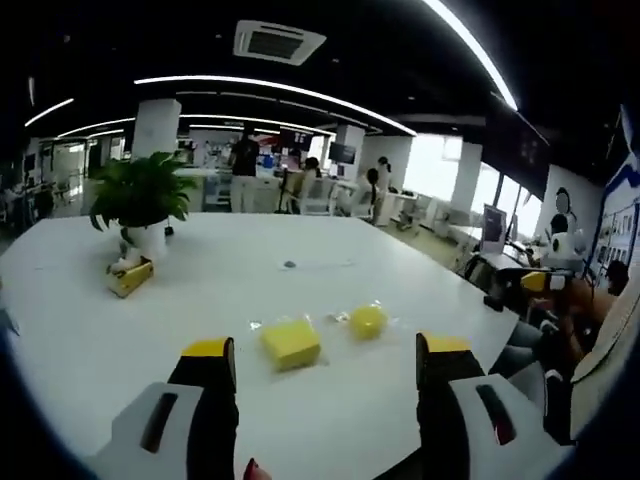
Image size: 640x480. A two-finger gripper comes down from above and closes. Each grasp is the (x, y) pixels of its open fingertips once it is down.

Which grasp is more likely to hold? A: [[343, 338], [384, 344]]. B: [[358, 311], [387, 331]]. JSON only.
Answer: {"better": "B", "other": "misses"}

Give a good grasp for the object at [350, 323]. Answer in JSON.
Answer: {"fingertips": [[347, 318], [384, 331]]}

